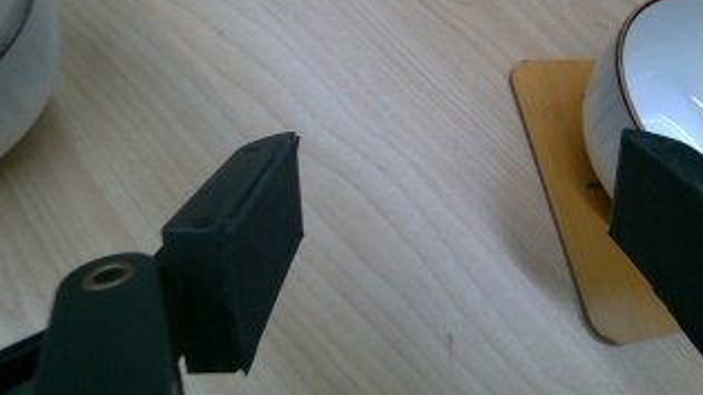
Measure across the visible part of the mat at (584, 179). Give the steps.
True size ≈ 13.8 cm
Edges: (546, 60), (637, 341)
Size in the image = √((637 − 546)² + (341 − 60)²) = 295 px
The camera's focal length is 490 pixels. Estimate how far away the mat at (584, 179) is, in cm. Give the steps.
Depth = focal length × true size ÷ size in the image = 490 × 13.8 ÷ 295 = 22.9 cm
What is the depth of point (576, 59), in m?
0.26
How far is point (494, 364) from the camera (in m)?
0.18
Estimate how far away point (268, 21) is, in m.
0.23
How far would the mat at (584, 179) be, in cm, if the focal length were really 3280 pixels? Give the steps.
Depth = focal length × true size ÷ size in the image = 3280 × 13.8 ÷ 295 = 153.4 cm
